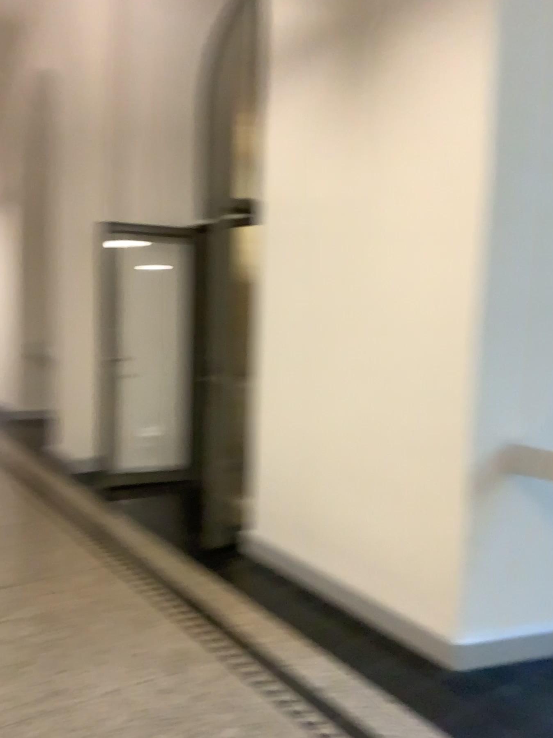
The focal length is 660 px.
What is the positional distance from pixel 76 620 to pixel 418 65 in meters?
2.90

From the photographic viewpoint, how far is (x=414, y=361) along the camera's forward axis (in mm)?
2875

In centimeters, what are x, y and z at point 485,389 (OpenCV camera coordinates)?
(84, 8, 264)

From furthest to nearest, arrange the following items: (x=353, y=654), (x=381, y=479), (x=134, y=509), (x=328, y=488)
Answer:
(x=134, y=509) > (x=328, y=488) > (x=381, y=479) > (x=353, y=654)

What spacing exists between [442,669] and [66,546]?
2.33 m

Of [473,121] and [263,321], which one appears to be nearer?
[473,121]

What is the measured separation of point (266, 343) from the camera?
381 cm

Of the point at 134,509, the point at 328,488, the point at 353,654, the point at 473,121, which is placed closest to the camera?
the point at 473,121

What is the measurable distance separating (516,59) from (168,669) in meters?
2.74

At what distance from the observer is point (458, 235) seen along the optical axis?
2679mm

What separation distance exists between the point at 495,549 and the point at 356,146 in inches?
76.5

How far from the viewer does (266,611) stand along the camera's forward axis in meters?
3.21

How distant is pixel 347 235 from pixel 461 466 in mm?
1239

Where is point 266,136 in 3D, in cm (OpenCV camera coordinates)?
(-5, -131, 373)

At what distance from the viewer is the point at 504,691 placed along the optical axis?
8.34 ft

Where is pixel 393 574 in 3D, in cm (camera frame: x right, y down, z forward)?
(53, 94, 300)

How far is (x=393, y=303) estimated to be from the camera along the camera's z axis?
2.97 meters

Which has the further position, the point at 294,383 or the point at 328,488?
the point at 294,383

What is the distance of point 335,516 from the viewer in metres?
3.34

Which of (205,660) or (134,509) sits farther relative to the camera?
(134,509)

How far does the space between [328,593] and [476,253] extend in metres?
1.82

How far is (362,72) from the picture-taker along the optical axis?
3.09m

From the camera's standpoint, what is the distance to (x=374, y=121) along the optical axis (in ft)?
9.96
